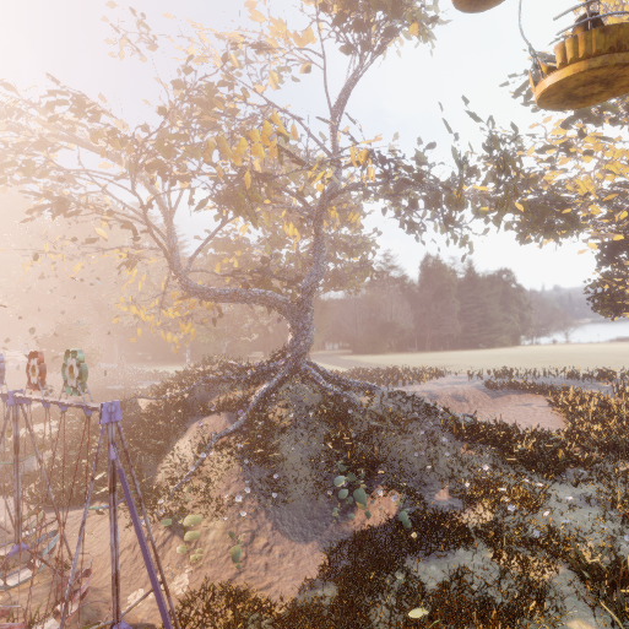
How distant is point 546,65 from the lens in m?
6.58

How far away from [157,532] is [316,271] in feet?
53.0

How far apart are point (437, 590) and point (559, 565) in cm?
345

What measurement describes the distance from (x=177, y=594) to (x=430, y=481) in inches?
413

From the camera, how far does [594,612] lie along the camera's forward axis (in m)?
8.83

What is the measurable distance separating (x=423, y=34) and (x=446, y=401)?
28.1 metres

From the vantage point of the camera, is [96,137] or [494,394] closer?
[96,137]

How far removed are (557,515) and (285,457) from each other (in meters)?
10.8

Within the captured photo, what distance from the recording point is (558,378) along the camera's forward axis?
124 feet

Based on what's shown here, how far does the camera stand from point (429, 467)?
17541mm

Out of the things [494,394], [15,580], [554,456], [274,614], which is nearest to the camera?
[274,614]

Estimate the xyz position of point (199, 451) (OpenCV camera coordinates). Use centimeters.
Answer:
(-524, 630, 1849)

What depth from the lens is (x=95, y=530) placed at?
56.0 feet

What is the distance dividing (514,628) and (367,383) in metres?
15.8

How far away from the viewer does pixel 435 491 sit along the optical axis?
54.3 feet

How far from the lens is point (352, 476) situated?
14.7 metres

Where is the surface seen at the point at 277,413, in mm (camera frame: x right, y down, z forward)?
(-1864, 5173, 20719)

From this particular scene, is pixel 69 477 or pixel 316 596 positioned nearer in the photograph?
pixel 316 596

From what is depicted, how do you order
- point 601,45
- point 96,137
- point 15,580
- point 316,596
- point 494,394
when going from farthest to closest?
point 494,394 → point 96,137 → point 15,580 → point 316,596 → point 601,45

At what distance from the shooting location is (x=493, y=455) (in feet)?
59.3

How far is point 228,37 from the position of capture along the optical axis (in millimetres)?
23169

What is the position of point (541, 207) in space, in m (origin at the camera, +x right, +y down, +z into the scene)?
(16.40, -7.68, 27.31)
